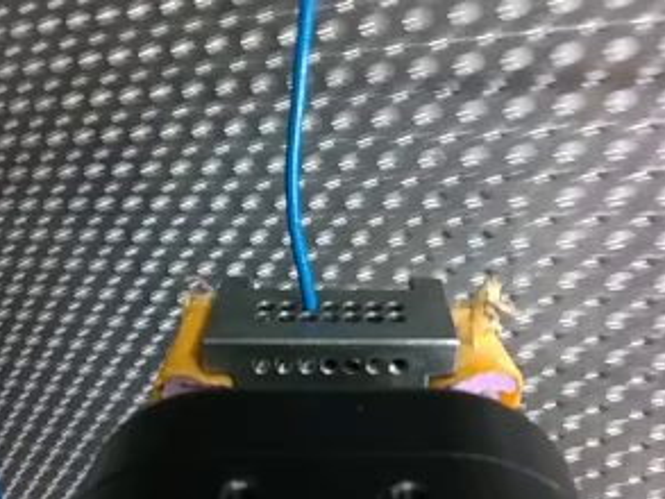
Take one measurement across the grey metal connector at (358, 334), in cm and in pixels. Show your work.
True size ≈ 4.3 cm
Endpoints: (200, 334), (455, 334)
Size in pixels = 455 − 200 = 255 px
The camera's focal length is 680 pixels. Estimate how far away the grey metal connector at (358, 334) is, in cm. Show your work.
Depth = focal length × true size ÷ size in pixels = 680 × 4.3 ÷ 255 = 11.5 cm
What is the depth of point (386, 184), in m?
0.331
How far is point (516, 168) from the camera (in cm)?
30.4
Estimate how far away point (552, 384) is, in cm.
34.3
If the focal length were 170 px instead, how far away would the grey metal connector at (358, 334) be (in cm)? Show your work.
Depth = focal length × true size ÷ size in pixels = 170 × 4.3 ÷ 255 = 2.9 cm
